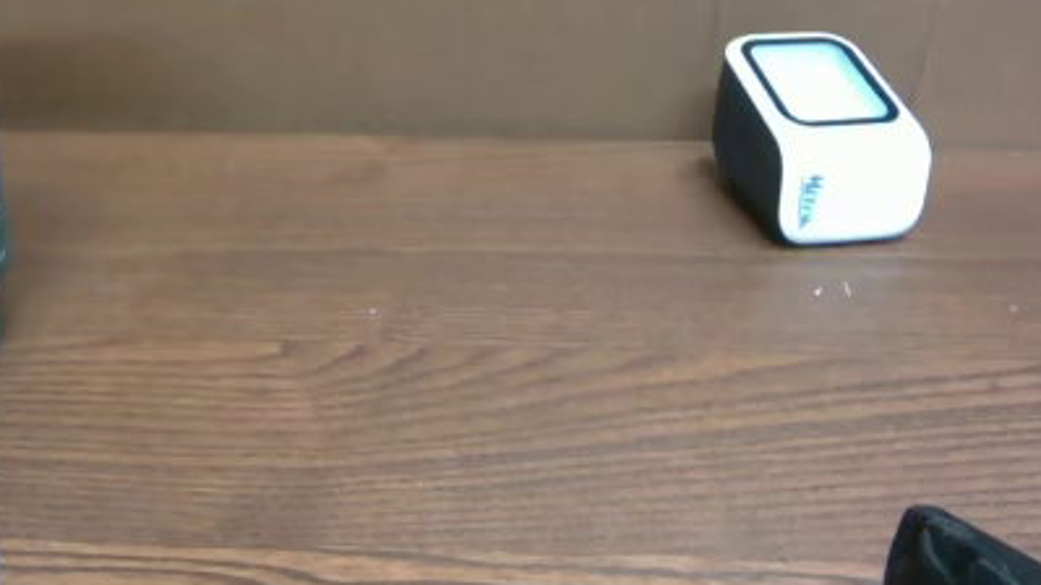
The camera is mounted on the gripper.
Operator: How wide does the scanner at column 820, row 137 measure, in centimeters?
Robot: 12.0
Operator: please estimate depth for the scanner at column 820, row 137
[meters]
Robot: 0.454
